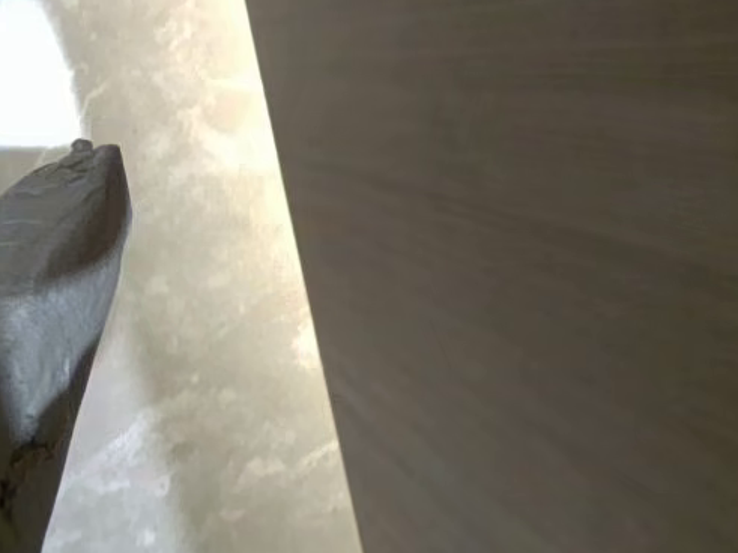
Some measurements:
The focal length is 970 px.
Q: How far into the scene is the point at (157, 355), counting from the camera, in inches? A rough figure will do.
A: 21 in
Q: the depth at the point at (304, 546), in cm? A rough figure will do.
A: 59 cm
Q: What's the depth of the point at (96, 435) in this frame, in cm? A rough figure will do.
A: 54 cm
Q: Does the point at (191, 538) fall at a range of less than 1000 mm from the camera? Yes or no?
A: Yes
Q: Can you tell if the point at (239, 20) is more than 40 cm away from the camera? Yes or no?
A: Yes
